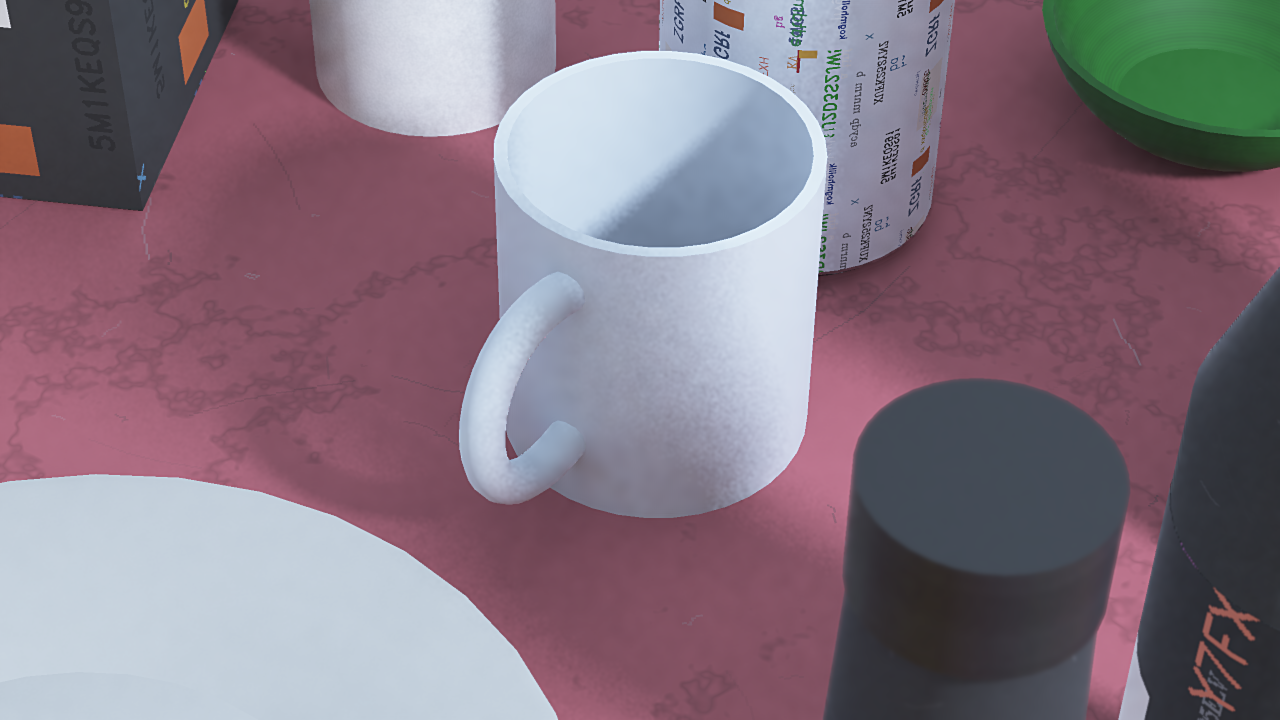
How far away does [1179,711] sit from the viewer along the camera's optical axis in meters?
0.437

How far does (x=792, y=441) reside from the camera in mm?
593

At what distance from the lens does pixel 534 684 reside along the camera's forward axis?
0.523 m

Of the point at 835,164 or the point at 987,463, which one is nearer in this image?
the point at 987,463

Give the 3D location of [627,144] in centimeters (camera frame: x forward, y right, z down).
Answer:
(59.7, -0.3, -5.2)

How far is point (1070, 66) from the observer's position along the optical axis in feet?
2.174

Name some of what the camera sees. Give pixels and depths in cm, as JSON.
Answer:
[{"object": "mug", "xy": [648, 329], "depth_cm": 54.2}]

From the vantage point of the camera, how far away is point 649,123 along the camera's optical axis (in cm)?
59.3

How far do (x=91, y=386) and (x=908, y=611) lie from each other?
38.4 centimetres

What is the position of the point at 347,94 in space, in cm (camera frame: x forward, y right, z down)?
(69.0, -8.1, -7.4)

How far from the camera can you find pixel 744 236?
0.533m

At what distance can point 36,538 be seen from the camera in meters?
0.557

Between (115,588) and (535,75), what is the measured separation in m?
0.213

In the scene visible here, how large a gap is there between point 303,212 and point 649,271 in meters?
0.163

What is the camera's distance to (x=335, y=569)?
0.549 metres

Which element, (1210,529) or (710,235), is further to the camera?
(710,235)

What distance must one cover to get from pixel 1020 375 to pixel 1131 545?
61 mm

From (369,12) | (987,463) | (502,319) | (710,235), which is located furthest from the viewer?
(369,12)
